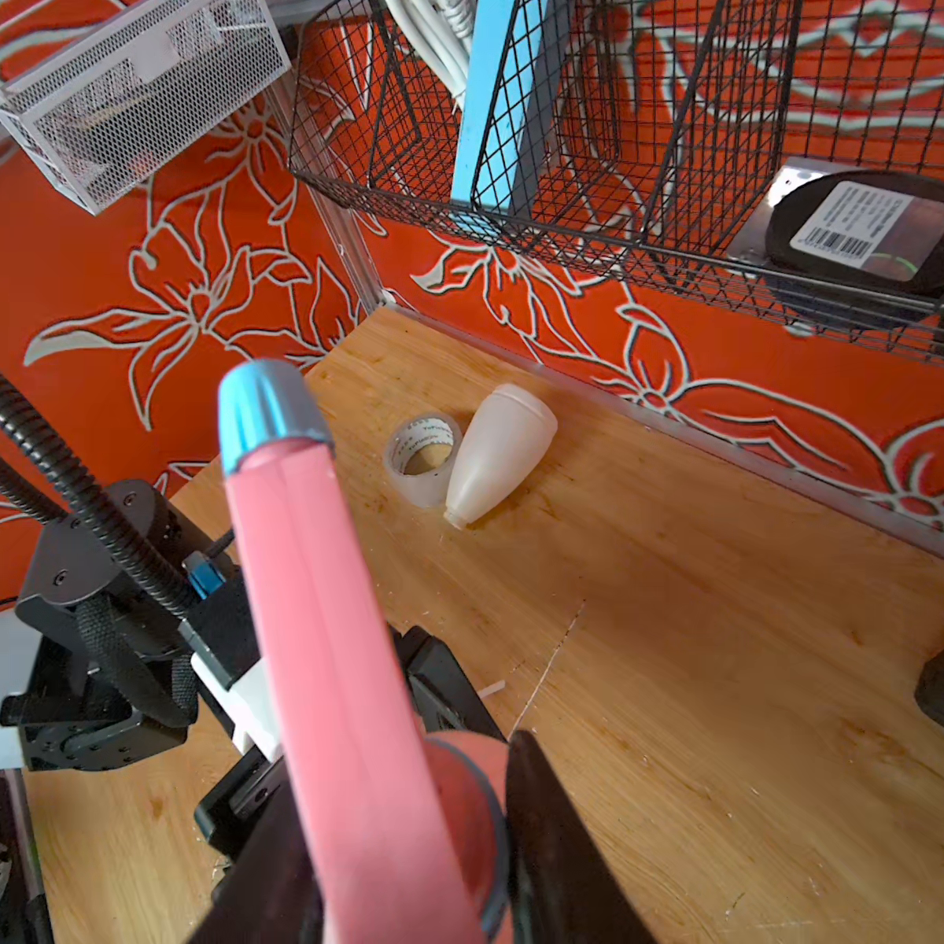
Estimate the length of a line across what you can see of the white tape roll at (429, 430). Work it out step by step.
Physical size ≈ 10.2 cm
Edges: (407, 499), (432, 413)
Apparent size = √((432 - 407)² + (499 - 413)²) = 90 px
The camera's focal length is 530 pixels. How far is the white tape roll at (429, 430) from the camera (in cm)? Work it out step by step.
Depth = focal length · physical size / apparent size = 530 · 10.2 / 90 = 60.1 cm
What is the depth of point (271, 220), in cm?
75.4
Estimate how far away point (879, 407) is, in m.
0.402
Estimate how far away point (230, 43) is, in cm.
50.6
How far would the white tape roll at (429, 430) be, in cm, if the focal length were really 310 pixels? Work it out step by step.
Depth = focal length · physical size / apparent size = 310 · 10.2 / 90 = 35.1 cm
